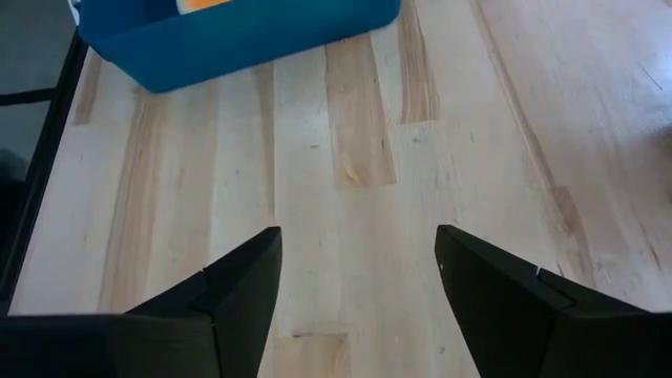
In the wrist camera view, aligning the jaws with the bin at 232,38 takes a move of 90 mm left and 72 mm up.
